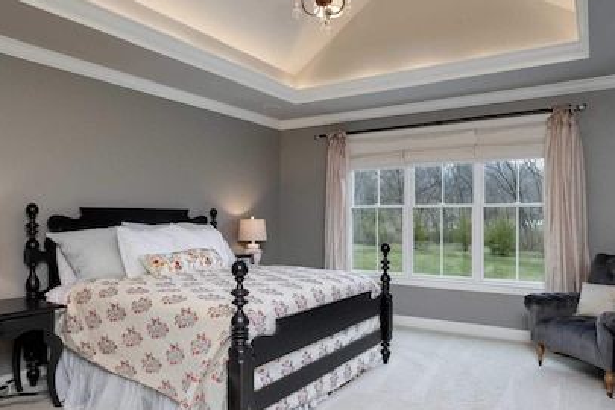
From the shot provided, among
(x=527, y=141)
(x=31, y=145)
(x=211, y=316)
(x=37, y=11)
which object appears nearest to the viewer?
(x=211, y=316)

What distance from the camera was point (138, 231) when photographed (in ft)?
13.5

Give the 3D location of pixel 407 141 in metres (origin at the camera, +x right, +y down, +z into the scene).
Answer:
(1.17, -0.73, 5.59)

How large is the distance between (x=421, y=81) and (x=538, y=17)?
1135 mm

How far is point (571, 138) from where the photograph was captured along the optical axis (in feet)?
15.1

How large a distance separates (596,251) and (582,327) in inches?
48.4

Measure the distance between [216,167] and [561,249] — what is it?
3746 mm

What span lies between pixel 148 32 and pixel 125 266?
1856mm

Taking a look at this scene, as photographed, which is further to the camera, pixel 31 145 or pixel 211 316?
pixel 31 145

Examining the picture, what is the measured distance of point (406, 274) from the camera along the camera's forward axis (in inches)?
223

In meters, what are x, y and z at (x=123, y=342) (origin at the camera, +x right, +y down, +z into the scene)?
(-1.17, 0.88, 3.03)

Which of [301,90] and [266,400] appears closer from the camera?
[266,400]

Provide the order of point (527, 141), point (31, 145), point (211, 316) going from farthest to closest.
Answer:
point (527, 141) → point (31, 145) → point (211, 316)

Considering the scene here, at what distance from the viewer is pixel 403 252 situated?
5.69 metres

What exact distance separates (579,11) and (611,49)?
81cm

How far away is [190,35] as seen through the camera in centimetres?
439

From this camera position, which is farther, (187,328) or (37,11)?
(37,11)

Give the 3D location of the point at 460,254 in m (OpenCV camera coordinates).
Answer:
(1.73, 0.56, 5.35)

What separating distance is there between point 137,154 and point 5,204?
1.29m

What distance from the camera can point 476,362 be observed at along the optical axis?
13.8 feet

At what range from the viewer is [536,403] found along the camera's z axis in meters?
3.28

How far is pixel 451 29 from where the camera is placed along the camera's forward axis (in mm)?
4769

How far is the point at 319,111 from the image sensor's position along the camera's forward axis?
5.99 metres
